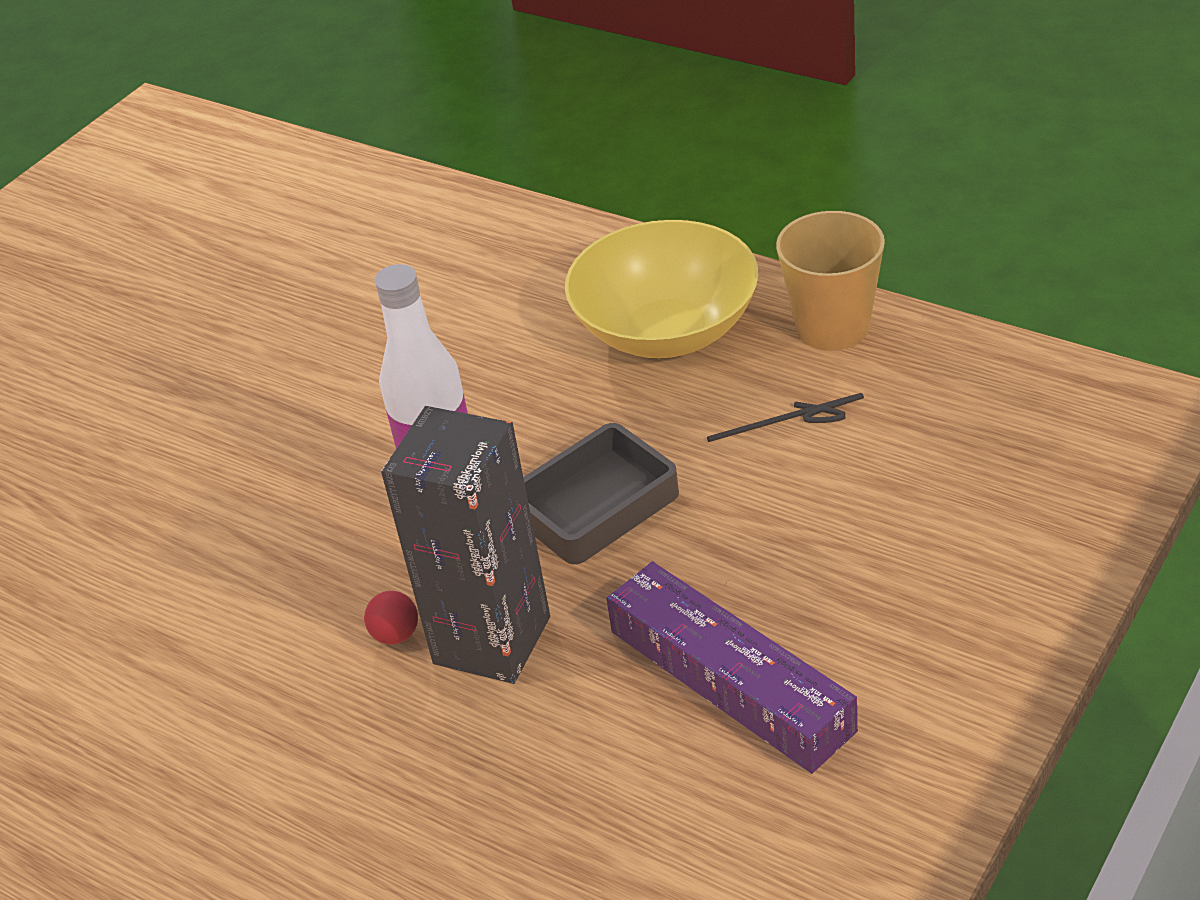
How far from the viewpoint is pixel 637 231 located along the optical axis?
1.593 m

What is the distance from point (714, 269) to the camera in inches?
62.34

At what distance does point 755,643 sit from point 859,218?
433 mm

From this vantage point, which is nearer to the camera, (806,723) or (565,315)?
(806,723)

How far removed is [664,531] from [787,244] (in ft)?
0.938

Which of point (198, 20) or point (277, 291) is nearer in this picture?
point (277, 291)

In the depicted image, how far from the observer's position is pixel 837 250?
1.532 meters

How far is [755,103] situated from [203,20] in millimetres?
1127

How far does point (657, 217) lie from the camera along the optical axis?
2794mm

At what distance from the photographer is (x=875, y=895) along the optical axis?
1134 mm

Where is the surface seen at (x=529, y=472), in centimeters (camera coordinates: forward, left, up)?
(145.4, 5.7, -1.8)

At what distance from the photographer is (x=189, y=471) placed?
150.1 cm

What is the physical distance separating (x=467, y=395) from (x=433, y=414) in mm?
317

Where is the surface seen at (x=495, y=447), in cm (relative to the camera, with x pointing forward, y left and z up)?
(118.5, 6.9, 0.2)

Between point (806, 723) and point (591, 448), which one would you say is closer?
point (806, 723)

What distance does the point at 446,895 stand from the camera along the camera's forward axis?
116.9 cm

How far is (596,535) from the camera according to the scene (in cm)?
136.8
